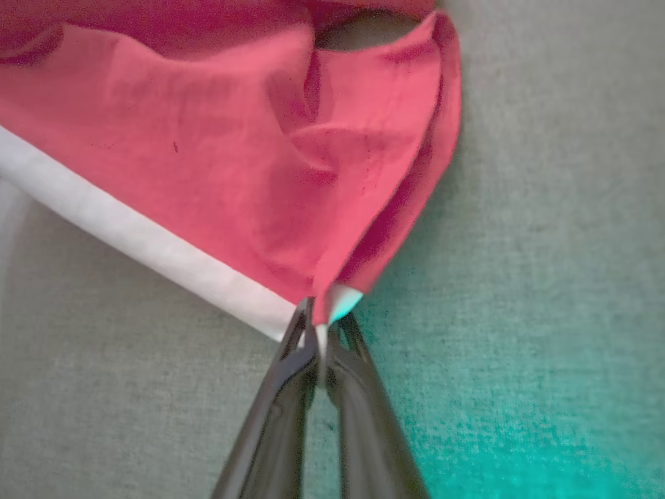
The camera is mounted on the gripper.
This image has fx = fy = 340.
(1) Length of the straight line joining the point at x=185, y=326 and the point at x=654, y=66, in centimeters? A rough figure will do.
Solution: Best guess: 18 cm.
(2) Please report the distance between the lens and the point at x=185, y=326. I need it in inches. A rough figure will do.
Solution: I'd say 5 in.
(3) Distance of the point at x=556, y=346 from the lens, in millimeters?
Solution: The depth is 80 mm.
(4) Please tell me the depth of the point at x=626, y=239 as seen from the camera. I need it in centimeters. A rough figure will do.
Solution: It's 9 cm away.
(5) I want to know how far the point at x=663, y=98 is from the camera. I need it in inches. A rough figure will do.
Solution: Roughly 4 in from the viewpoint.
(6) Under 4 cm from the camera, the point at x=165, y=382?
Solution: no
